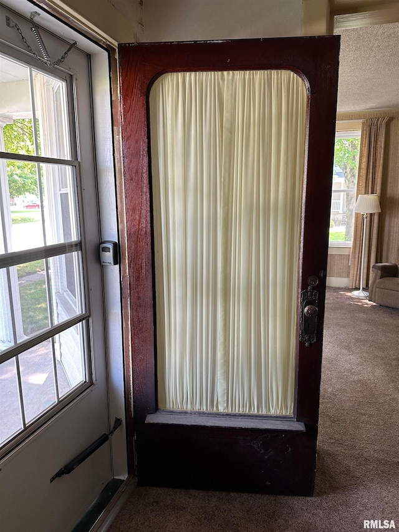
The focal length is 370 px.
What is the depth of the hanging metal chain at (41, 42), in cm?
121.8
